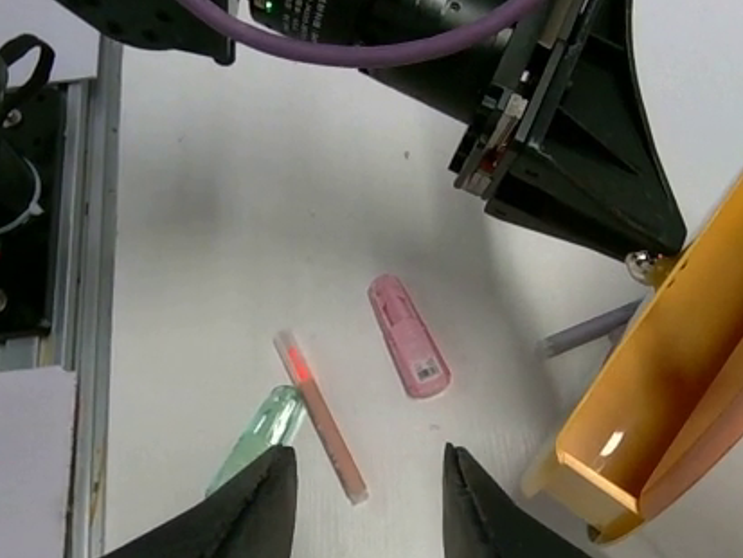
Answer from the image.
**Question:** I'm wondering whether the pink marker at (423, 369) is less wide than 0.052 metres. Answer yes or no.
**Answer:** yes

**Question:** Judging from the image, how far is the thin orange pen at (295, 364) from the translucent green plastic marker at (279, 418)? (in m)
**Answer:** 0.036 metres

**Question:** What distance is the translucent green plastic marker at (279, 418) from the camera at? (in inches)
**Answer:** 17.1 inches

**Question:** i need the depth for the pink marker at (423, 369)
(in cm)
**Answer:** 43.0 centimetres

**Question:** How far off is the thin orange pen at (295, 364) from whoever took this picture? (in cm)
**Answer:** 44.5 centimetres

